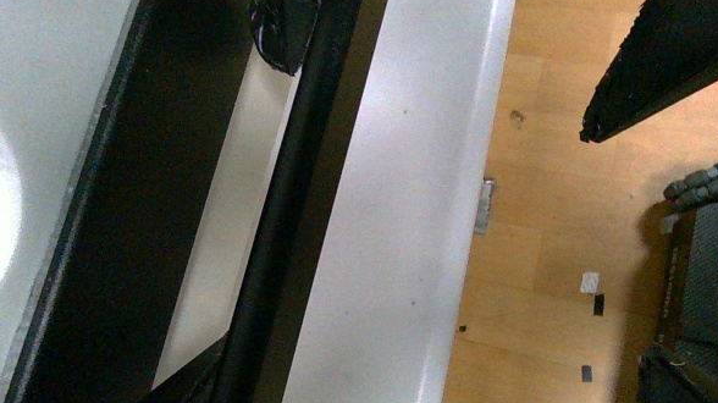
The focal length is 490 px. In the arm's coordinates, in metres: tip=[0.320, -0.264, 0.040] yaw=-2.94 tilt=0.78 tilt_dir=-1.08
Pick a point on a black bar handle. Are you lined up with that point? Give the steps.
Black bar handle: pixel (271, 279)
Spot straight below the gripper: (512, 341)
Offset right in the image ~ -0.020 m
Offset up in the image ~ 0.008 m
Image right, in the arm's axes = (cos(yaw), sin(yaw)) = (cos(-2.94), sin(-2.94)) = (-0.980, -0.200)
Image up, in the arm's axes = (-sin(yaw), cos(yaw)) = (0.200, -0.980)
Move = offset right * image right + offset up * image up = -0.020 * (-0.980, -0.200) + 0.008 * (0.200, -0.980) = (0.021, -0.004) m
New position = tip + move = (0.320, -0.264) + (0.021, -0.004) = (0.341, -0.268) m
Distance to move = sqrt(0.021**2 + (-0.004)**2) = 0.021 m
Lined up (within 0.02 m)? 0.021 >= 0.02, so no
